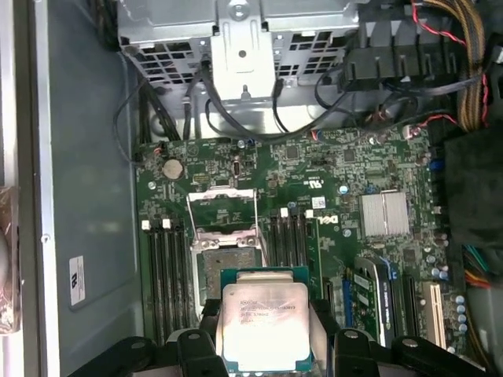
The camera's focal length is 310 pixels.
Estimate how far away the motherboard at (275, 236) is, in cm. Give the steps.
True size: about 30.6 cm
Opposite edges: (140, 232), (446, 242)
Apparent size = sqrt((446 - 140)^2 + (242 - 232)^2) = 306 px
Distance = focal length * true size / apparent size = 310 * 30.6 / 306 = 31.0 cm
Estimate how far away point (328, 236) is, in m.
0.315
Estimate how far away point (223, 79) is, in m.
0.242
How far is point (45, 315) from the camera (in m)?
0.166
